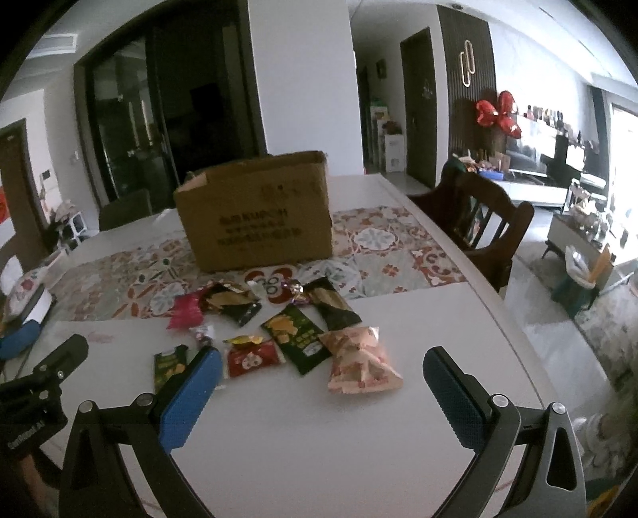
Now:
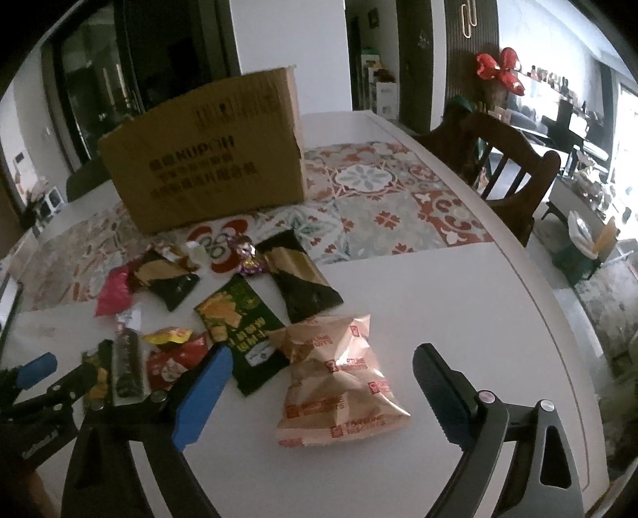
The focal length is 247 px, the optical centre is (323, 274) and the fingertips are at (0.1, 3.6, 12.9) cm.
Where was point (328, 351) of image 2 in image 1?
[355, 340]
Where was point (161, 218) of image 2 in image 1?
[221, 262]
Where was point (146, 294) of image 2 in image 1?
[216, 315]
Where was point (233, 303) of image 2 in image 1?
[291, 321]
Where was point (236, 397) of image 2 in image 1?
[296, 375]
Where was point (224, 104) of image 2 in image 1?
[281, 186]
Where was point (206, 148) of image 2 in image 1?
[266, 214]
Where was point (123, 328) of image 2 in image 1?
[201, 336]
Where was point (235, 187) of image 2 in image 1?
[284, 245]
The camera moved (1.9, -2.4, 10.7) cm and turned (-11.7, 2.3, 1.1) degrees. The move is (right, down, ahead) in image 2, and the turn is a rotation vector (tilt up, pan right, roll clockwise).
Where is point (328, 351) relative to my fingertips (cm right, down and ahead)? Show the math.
Match in image 1: (355, 340)
Lens distortion: small
Corrected for the turn = (355, 340) rotated by (11.7, -2.3, -1.1) degrees = (345, 287)
Shift in y = 287 - 351 = -64 px
Pixels from centre = 287 - 274 = 13 px
Depth = (focal length · move down - pixels from centre · move ahead) / shift = (247 · (-2.4) - 13 · 10.7) / (-64) = (-592.8 - 139.1) / (-64) = -731.9 / (-64) = 11.4 cm
Right of the camera ≈ 0.3 cm
Down from the camera ≈ 3.7 cm
Offset = (right, down, depth) - fingertips = (0.3, 3.7, 11.4) - (0.1, 3.6, 12.9) = (0.2, 0.1, -1.5) cm
Between the fingers? yes
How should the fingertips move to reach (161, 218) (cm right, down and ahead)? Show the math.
Match in image 1: (221, 262)
Lens distortion: too large to triangulate
Depth ≈ 24.8 cm
Right of the camera ≈ -19.7 cm
Down from the camera ≈ -6.8 cm
Offset = (right, down, depth) - fingertips = (-19.7, -6.8, 24.8) - (0.1, 3.6, 12.9) = (-19.8, -10.4, 11.9) cm
Between the fingers? no
